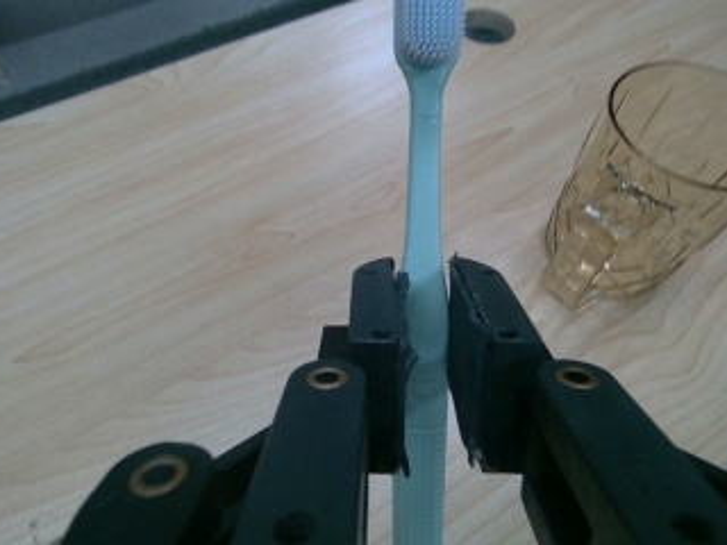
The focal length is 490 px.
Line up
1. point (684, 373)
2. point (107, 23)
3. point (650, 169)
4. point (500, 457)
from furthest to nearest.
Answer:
point (107, 23)
point (684, 373)
point (650, 169)
point (500, 457)

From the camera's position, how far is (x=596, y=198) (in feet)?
0.721

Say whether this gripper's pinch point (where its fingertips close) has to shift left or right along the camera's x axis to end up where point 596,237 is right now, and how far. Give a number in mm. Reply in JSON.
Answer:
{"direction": "right", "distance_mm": 99}

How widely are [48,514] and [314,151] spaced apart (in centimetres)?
24.2

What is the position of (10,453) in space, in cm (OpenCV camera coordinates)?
(-16.3, 8.3, 22.9)

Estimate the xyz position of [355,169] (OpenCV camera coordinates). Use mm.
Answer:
(-5, -67, 320)

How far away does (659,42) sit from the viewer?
1.298 feet

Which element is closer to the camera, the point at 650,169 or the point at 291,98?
the point at 650,169

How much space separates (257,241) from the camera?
0.954 feet

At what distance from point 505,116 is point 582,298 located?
0.498 feet

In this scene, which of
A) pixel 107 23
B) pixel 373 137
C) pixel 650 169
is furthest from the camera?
pixel 107 23

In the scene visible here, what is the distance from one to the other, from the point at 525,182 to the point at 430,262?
0.245 m

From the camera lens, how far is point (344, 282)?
277 mm

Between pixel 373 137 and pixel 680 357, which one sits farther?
pixel 373 137

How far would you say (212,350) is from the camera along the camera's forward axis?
0.839ft

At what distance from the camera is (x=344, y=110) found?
0.350m

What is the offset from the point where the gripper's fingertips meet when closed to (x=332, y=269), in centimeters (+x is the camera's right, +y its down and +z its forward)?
(-2.9, -0.9, 16.9)

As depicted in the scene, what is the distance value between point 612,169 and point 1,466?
0.302 m

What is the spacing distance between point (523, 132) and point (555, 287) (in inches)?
5.04

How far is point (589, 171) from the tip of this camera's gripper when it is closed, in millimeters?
153

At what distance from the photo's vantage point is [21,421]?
0.777 ft

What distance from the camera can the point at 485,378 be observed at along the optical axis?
7.7 centimetres

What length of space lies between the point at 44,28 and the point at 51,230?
139.8 cm

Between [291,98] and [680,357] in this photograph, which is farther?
[291,98]

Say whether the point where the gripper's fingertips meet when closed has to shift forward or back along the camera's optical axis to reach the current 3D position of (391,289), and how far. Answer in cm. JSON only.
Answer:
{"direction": "back", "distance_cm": 2.2}

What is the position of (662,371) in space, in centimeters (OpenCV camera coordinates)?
(15.5, 5.1, 25.1)

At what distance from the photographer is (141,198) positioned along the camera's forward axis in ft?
1.008
